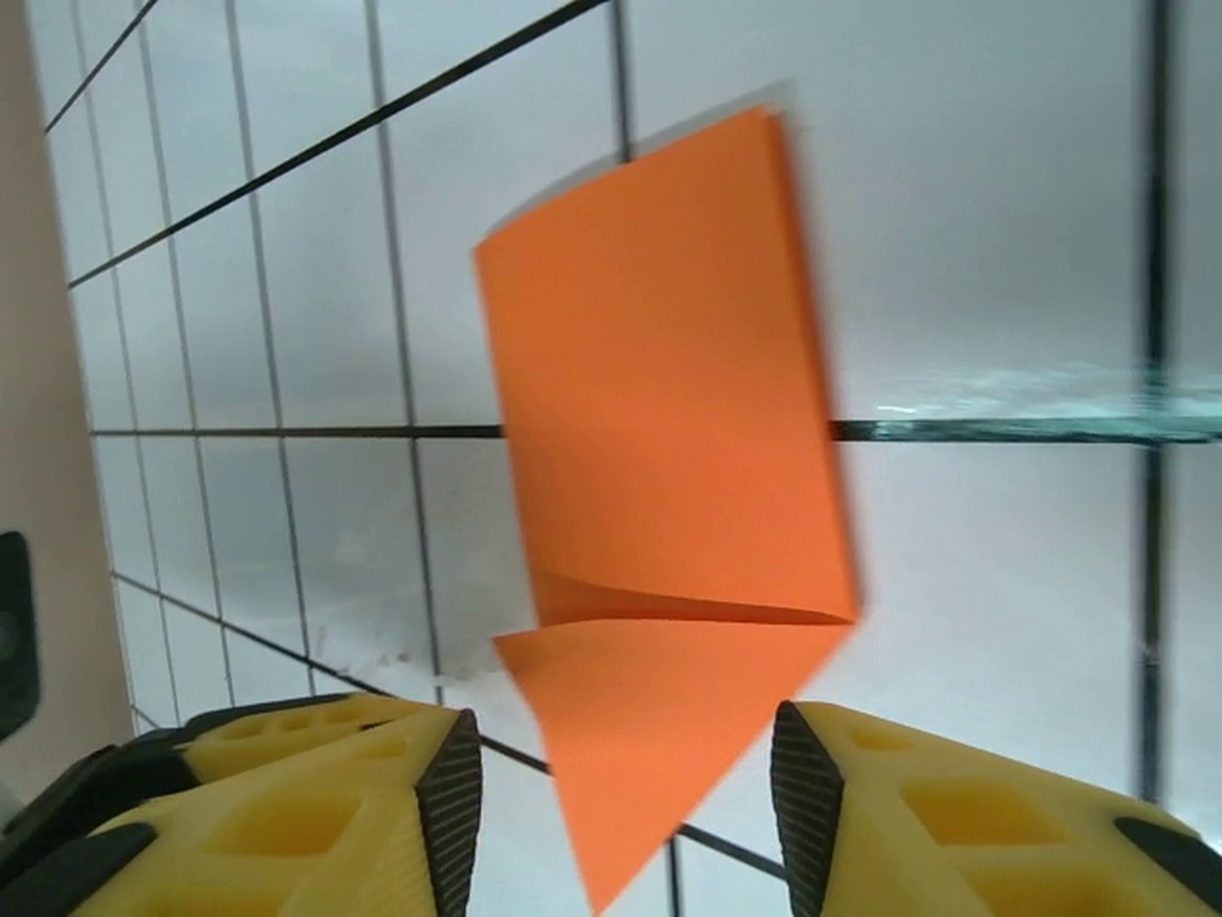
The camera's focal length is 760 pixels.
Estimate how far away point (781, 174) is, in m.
0.147
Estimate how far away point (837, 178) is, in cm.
14.0
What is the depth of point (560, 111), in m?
0.184
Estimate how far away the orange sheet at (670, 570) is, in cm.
18.1
